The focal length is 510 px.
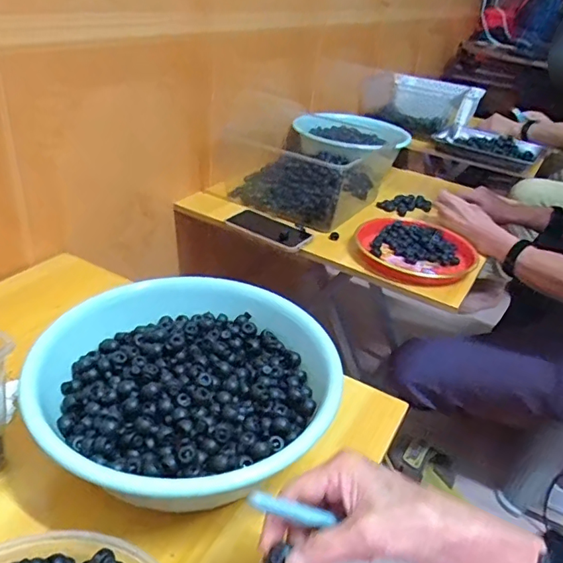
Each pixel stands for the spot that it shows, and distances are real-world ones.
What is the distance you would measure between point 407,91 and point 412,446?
39.78 inches

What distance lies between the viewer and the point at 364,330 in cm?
141.8

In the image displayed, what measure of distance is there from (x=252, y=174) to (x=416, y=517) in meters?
0.870

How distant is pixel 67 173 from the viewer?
80.2cm

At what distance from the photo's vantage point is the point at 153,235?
962mm

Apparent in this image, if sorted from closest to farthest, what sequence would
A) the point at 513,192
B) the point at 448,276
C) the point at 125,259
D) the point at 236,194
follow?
the point at 448,276 → the point at 125,259 → the point at 236,194 → the point at 513,192

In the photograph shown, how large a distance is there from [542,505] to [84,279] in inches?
38.86

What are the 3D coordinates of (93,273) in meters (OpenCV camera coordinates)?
(-0.289, -0.012, 0.779)

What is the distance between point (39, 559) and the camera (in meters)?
0.391

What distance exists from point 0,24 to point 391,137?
834mm

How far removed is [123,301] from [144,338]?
0.052m

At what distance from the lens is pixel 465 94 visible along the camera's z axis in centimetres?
141.3

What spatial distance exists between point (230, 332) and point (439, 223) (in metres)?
0.551

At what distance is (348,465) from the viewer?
1.089ft

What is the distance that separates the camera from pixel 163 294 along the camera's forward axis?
609mm

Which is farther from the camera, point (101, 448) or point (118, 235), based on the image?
point (118, 235)

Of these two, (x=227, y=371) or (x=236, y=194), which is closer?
(x=227, y=371)

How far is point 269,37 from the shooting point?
1383 mm

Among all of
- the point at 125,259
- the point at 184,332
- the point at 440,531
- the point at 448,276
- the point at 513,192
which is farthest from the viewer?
the point at 513,192

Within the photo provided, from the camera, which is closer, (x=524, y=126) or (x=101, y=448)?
(x=101, y=448)

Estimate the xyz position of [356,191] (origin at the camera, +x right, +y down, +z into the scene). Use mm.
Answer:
(157, -188, 1061)

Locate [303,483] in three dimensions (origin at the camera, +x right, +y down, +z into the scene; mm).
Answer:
(14, 133, 335)

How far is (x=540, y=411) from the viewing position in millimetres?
911
